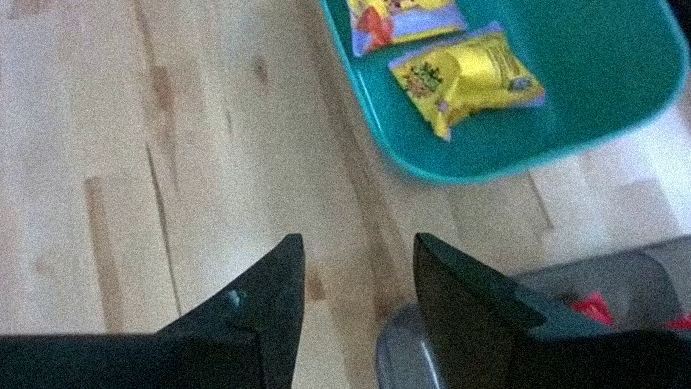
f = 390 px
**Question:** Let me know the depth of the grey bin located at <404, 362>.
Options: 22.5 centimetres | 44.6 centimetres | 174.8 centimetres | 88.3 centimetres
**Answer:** 22.5 centimetres

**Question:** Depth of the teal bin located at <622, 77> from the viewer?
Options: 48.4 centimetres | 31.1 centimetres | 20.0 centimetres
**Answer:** 20.0 centimetres

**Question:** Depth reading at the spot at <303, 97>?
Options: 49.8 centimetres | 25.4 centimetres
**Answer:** 25.4 centimetres

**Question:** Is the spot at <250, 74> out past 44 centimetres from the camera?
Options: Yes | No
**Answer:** No

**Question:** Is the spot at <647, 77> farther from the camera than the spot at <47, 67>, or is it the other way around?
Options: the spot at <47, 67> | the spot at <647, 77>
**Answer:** the spot at <47, 67>

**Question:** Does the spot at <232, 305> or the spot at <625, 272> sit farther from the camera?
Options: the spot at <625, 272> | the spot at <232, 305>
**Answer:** the spot at <625, 272>

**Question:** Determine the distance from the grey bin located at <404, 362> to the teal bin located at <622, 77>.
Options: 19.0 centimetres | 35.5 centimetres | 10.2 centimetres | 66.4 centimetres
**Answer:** 19.0 centimetres

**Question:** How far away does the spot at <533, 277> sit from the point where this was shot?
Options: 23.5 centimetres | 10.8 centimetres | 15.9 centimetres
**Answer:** 23.5 centimetres

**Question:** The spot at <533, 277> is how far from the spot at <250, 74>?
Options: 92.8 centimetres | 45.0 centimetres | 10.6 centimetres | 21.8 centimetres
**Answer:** 21.8 centimetres

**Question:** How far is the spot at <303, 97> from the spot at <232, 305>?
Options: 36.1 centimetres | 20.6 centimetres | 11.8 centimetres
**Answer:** 20.6 centimetres

